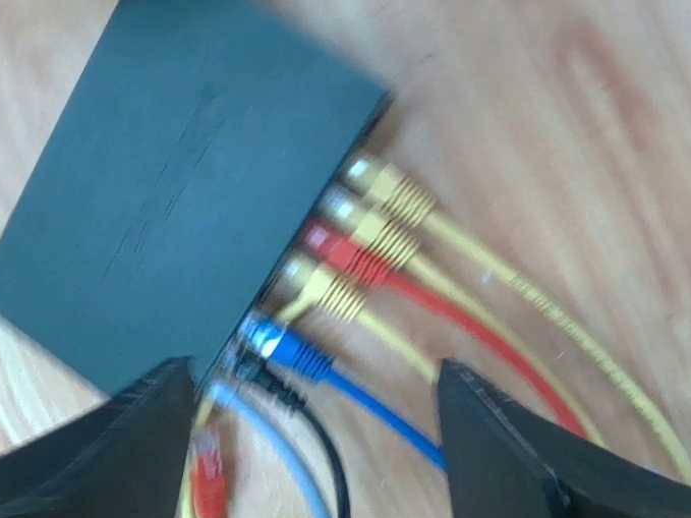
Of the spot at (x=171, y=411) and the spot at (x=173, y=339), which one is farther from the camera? The spot at (x=173, y=339)
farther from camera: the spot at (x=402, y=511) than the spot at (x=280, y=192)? Yes
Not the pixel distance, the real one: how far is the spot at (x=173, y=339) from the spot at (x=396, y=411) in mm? Around 94 mm
